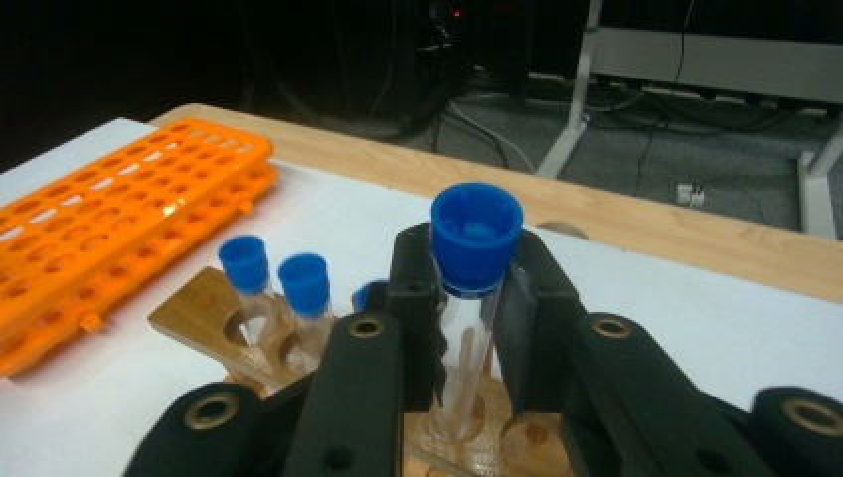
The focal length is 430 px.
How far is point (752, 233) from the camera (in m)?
0.345
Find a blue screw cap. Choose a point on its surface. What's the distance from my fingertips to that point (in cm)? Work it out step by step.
Where the fingertips would meet: at (454, 271), depth ~ 11.2 cm
Blue screw cap: at (303, 271), depth ~ 14.4 cm
Ahead = object depth - fingertip depth = 14.4 - 11.2 = 3.2 cm
Right of the fingertips ~ -4.8 cm
Down from the fingertips ~ 0.2 cm
Straight-line distance = sqrt(ahead**2 + right**2 + down**2) = sqrt(3.2**2 + (-4.8)**2 + 0.2**2) = 5.8 cm
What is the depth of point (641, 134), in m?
1.618
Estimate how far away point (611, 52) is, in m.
1.429
